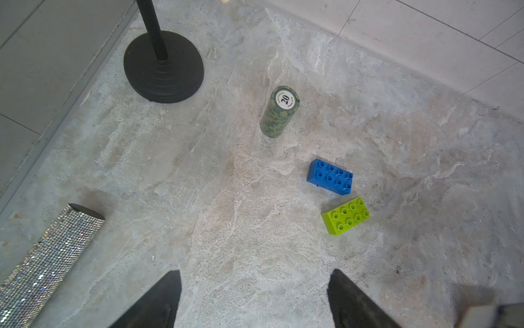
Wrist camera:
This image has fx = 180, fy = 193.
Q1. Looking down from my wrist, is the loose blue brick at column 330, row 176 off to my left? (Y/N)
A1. N.

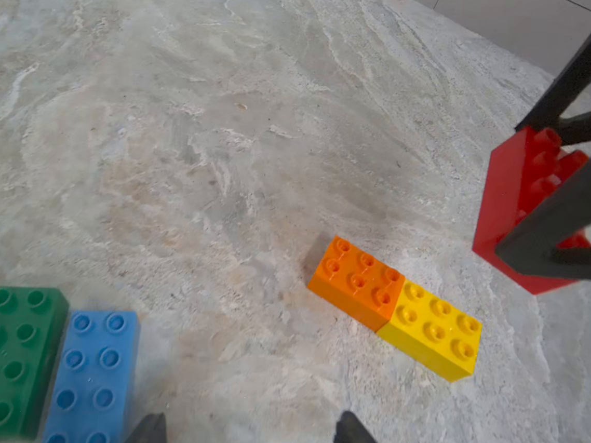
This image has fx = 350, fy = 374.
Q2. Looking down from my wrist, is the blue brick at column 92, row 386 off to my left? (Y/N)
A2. Y.

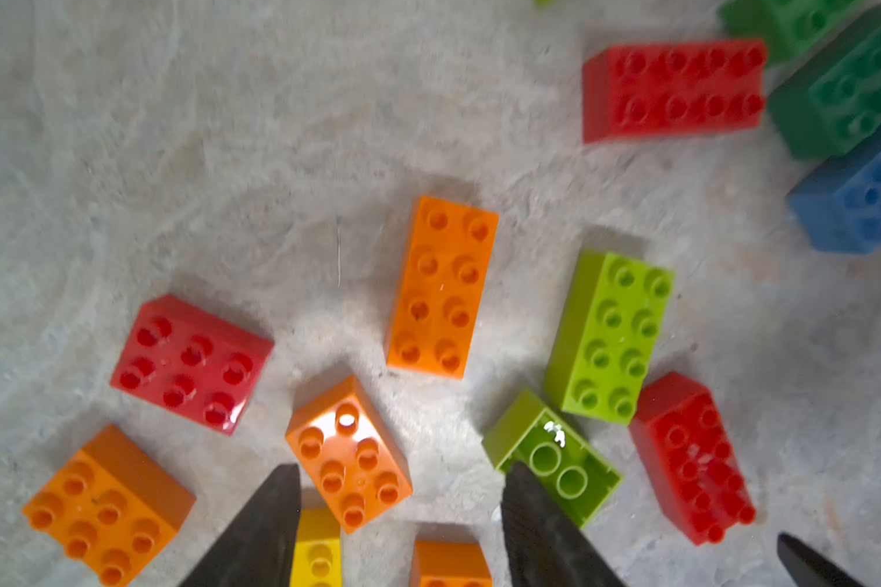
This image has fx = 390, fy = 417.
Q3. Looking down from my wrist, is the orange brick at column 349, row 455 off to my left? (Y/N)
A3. Y.

